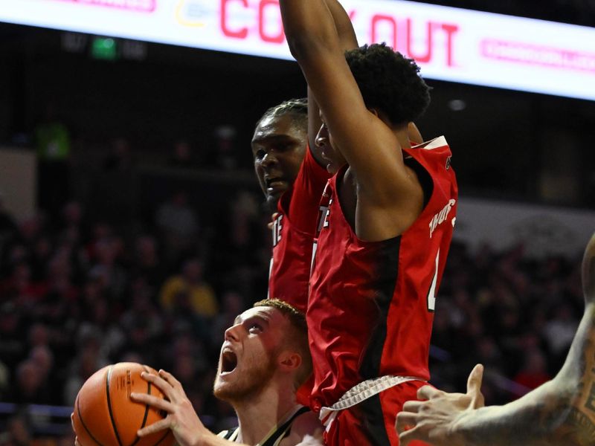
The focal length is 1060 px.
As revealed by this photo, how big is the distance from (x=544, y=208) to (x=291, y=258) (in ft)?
37.5

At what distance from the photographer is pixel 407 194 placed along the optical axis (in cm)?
287

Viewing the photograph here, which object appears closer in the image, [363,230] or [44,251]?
[363,230]

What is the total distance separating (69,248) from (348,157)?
24.7 feet

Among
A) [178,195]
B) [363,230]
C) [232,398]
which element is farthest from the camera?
[178,195]

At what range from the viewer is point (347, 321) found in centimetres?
292

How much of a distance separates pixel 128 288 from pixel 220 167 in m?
3.48

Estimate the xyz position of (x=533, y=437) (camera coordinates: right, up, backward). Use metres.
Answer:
(0.48, -0.44, -2.16)

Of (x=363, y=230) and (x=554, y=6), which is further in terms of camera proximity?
(x=554, y=6)

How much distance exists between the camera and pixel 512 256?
13.3m

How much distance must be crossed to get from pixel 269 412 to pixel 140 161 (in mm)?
11416

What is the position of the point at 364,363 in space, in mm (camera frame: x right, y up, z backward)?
(182, -386, -2895)

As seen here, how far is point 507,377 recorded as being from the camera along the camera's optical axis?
441 inches

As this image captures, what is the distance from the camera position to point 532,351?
1110 centimetres

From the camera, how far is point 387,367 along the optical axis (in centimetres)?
290

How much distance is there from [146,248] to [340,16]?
7.43m

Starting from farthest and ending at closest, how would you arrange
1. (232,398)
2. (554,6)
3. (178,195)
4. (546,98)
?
1. (178,195)
2. (554,6)
3. (546,98)
4. (232,398)

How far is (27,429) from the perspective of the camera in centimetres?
760

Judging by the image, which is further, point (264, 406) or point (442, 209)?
point (264, 406)

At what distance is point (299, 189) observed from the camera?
3.59m

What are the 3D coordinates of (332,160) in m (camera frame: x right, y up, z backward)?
(0.10, 0.18, -3.13)

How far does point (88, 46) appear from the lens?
10.6 m

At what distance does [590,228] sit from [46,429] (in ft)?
30.4
